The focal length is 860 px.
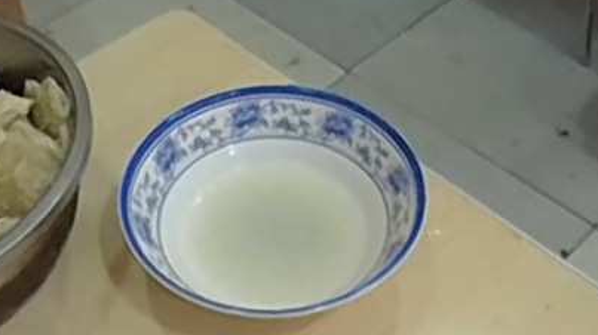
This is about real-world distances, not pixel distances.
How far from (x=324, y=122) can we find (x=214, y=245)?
0.122m

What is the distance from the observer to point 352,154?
2.005ft

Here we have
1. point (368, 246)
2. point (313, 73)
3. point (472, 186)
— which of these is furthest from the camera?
point (313, 73)

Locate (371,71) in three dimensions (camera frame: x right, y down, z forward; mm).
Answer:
(149, -196, 1784)

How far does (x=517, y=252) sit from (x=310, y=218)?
14.7 cm

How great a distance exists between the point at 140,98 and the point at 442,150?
3.598 ft

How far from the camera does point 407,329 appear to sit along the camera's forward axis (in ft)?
1.845

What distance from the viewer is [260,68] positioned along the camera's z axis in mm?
745

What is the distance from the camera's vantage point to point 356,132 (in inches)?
23.83

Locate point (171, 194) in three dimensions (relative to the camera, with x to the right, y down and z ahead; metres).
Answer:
(-0.085, 0.019, 0.571)

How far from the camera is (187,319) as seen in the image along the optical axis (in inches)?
22.50

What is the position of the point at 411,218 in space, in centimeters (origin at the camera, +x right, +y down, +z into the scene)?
(7.1, 3.3, 54.5)

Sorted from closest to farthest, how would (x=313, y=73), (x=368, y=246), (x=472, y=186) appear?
(x=368, y=246)
(x=472, y=186)
(x=313, y=73)

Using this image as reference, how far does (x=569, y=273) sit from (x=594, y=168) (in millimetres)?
1112

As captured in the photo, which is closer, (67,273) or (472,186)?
(67,273)

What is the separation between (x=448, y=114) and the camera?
1695mm

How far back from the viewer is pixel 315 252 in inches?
22.56

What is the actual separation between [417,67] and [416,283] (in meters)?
1.167

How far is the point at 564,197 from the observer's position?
156.5 centimetres

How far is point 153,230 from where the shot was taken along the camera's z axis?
560mm

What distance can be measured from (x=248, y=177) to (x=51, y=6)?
166.7 cm

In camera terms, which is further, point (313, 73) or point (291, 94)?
point (313, 73)

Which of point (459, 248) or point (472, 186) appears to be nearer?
point (459, 248)
